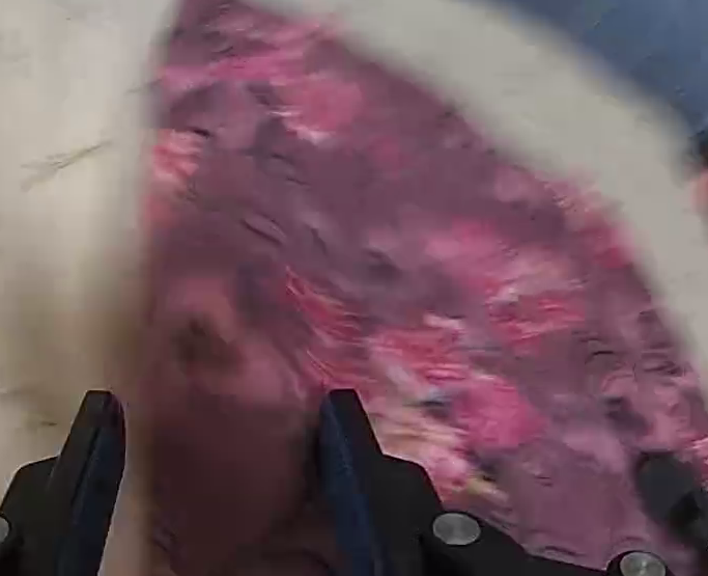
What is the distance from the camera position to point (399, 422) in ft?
0.463

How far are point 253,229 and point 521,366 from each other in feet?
0.283

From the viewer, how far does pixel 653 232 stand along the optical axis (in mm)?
377

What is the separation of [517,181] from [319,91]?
84mm

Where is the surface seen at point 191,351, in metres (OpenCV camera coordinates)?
(-0.032, 0.013, 0.126)

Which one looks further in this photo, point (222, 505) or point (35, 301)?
point (35, 301)

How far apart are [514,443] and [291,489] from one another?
0.066 metres

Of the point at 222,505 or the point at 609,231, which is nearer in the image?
the point at 222,505

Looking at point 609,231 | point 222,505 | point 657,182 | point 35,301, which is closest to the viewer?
point 222,505

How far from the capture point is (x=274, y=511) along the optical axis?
12.0 cm

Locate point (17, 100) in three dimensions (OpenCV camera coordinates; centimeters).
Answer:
(-10.0, -5.7, 16.7)

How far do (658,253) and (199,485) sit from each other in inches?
13.38

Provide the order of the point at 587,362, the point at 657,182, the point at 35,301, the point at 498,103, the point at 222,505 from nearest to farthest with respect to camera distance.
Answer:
the point at 222,505 < the point at 35,301 < the point at 587,362 < the point at 498,103 < the point at 657,182

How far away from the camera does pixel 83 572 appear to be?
0.244 ft

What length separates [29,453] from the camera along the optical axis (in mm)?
134

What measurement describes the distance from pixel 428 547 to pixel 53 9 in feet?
0.678

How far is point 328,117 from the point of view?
0.169m

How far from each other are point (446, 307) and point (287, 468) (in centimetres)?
6.5

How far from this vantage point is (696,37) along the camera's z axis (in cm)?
48.8

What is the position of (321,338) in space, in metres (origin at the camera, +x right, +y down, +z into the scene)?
(-0.007, 0.011, 0.138)

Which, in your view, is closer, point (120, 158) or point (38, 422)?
point (38, 422)

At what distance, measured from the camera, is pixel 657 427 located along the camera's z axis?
0.201 m

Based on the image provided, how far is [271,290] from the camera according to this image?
0.450ft
